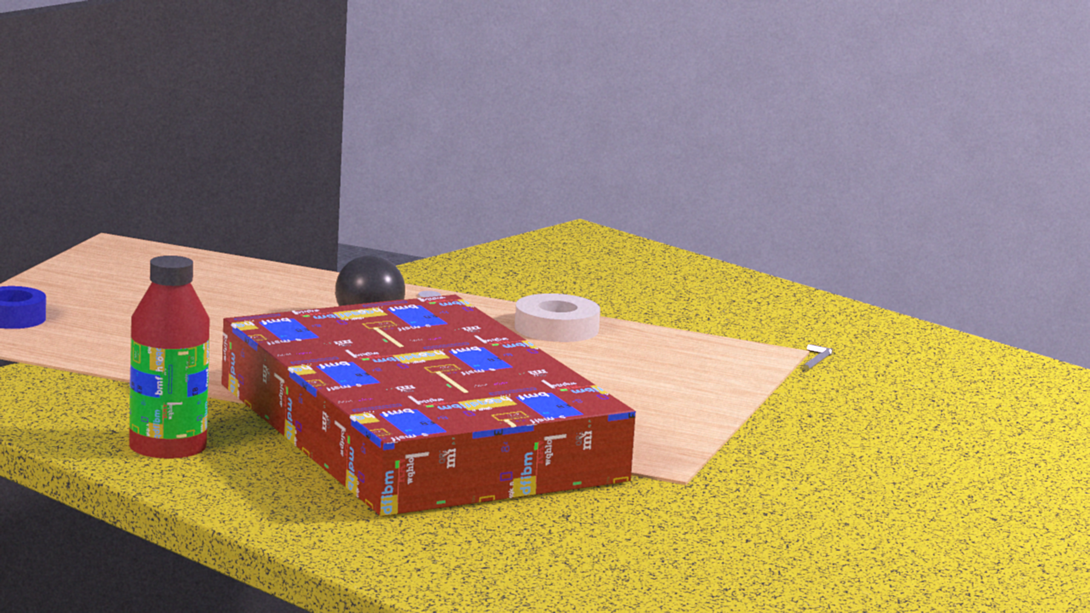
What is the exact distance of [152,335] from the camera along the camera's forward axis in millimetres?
2014

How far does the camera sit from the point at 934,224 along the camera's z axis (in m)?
4.544

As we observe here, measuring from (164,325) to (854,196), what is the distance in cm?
268.2

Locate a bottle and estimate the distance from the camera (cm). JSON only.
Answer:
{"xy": [169, 364], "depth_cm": 201.8}

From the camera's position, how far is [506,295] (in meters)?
2.452

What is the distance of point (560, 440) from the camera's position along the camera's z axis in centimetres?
200.5

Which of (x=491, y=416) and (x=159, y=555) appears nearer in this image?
(x=491, y=416)

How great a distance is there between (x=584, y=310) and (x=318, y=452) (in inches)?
15.12

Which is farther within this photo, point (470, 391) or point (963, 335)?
point (963, 335)

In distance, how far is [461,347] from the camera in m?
2.135

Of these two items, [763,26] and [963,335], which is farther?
[763,26]

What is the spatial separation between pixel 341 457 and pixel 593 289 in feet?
1.723

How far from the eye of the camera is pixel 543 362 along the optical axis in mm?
2115

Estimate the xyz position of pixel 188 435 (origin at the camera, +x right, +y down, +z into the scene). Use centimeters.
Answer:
(-24.9, 9.0, 204.0)

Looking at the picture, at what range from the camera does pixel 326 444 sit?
2.021m

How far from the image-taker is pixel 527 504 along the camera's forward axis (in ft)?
6.552

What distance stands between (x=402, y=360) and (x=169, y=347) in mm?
179

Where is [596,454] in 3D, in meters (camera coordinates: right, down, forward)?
(0.036, 0.103, 2.022)
